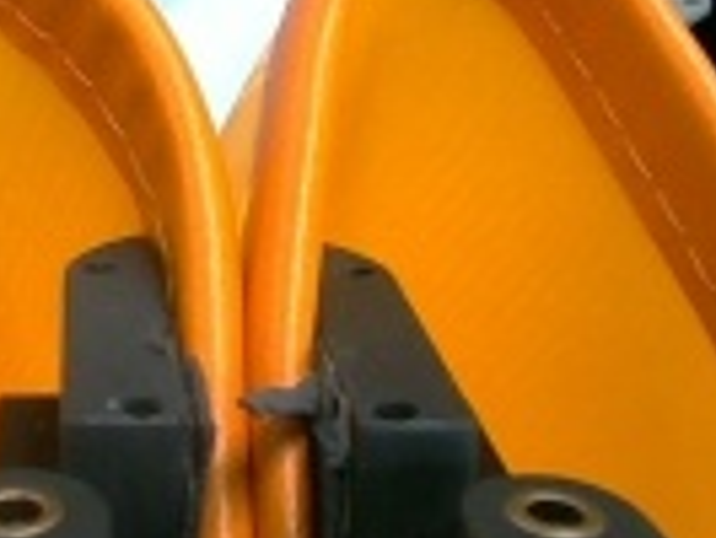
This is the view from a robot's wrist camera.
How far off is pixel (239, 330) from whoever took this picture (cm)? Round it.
10 centimetres

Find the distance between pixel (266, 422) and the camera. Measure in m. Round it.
0.09 metres

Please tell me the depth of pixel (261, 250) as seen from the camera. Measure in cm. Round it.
11 centimetres

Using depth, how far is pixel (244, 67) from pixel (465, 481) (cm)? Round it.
51 centimetres

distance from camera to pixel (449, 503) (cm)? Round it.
9 centimetres

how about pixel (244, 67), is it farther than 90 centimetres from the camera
No

